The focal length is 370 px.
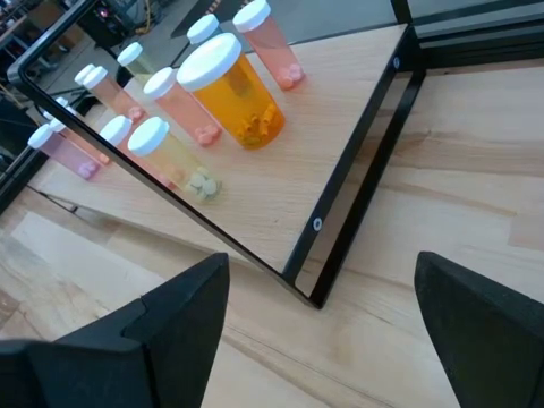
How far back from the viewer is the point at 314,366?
0.204 m

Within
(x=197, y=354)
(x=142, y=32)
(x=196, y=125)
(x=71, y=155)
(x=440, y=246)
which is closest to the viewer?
(x=197, y=354)

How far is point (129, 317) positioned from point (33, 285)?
0.378 meters

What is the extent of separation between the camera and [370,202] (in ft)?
0.792

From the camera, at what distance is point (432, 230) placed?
20.8 cm

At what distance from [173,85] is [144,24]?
2.150m

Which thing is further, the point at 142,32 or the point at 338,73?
the point at 142,32

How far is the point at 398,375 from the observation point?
0.180m

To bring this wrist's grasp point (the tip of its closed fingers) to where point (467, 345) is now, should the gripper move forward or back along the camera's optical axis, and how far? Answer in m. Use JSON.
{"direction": "back", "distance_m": 0.030}

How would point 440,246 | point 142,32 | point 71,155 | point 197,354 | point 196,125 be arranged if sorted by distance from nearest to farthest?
point 197,354
point 440,246
point 196,125
point 71,155
point 142,32

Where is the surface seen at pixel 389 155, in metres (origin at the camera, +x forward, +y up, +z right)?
(0.253, 0.033, 0.080)

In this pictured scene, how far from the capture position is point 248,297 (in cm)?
25.5

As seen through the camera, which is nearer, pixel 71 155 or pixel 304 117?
pixel 304 117

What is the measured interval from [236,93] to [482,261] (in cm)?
15.7

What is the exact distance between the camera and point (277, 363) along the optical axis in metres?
0.217

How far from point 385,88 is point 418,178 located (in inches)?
2.34

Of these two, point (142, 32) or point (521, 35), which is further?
point (142, 32)

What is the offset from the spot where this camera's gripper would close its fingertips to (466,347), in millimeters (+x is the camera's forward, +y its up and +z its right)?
(-29, -13, 28)

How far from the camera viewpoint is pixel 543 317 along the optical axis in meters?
0.065

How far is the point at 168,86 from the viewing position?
0.236 metres

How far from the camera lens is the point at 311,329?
21.7cm

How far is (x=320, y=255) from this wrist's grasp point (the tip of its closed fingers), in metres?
0.123

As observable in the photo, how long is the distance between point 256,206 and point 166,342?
5.21 inches

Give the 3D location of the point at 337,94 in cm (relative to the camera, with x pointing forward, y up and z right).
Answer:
(22.3, 6.6, 3.9)

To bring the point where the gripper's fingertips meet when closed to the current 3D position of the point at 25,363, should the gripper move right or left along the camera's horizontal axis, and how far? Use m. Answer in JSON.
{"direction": "left", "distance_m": 0.040}

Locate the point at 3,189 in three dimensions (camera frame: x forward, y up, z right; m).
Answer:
(0.531, 0.020, -0.376)

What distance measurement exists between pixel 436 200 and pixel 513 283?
0.206ft
